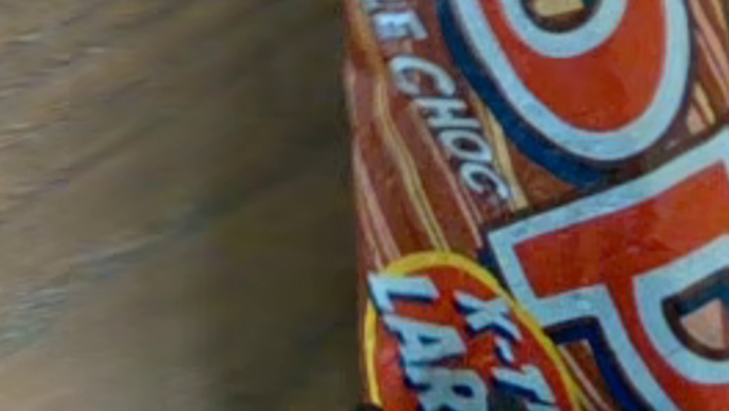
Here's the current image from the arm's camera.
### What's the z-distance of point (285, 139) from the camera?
0.111 meters

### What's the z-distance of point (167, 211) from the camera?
0.113 meters

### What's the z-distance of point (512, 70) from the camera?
0.080 meters

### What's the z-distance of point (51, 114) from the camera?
0.115 meters

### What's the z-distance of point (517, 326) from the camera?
0.082 meters

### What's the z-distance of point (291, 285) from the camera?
0.112 meters

